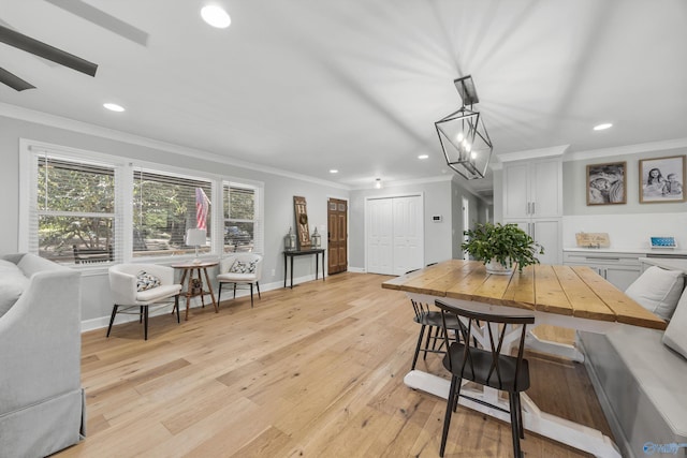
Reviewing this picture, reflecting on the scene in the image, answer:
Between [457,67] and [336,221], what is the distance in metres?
5.31

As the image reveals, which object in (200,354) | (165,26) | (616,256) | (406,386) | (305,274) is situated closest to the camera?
(165,26)

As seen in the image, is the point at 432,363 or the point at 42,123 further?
the point at 42,123

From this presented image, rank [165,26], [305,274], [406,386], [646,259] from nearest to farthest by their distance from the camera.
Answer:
[165,26] < [406,386] < [646,259] < [305,274]

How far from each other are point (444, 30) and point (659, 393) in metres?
2.13

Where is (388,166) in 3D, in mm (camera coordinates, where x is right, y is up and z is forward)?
(865, 1209, 5289)

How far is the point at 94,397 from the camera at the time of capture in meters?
1.92

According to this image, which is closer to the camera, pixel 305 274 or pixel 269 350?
pixel 269 350

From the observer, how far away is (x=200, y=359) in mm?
2469

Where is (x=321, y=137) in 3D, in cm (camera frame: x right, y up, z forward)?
(-29, 122, 363)

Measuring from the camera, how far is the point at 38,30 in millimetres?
1672

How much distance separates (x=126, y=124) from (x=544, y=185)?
5.86m

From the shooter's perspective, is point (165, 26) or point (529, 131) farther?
point (529, 131)

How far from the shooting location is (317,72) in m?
2.12

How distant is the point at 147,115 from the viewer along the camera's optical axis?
2893mm

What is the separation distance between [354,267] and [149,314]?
4823mm

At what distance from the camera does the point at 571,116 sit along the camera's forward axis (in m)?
2.96

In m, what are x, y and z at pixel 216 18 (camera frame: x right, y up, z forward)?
(-0.73, 1.21, 1.56)

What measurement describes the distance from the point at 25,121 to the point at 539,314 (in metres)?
4.80

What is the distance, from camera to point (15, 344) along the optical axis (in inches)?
53.5

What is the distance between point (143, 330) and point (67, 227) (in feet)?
4.75

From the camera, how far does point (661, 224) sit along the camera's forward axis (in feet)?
12.6

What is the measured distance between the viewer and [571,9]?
1.51 m
